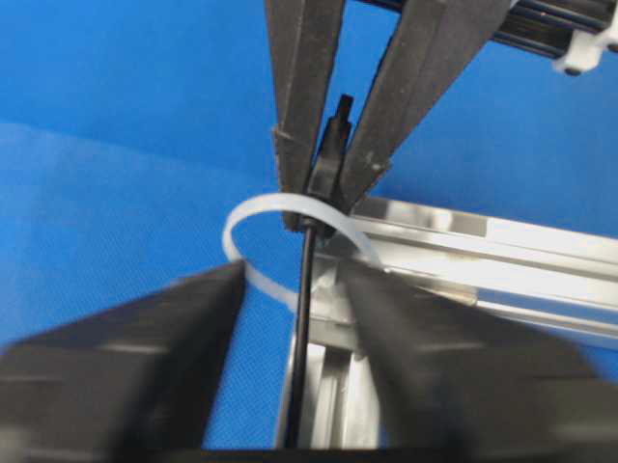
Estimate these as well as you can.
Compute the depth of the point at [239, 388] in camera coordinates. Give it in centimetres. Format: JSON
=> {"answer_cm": 20.5}
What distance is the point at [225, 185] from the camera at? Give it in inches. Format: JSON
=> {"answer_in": 9.7}
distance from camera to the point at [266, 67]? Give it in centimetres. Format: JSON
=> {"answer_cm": 28.6}
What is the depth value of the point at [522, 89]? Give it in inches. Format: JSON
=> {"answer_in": 11.6}
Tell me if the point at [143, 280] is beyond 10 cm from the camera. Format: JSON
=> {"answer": true}
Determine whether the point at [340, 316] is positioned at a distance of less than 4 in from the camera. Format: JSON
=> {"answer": false}
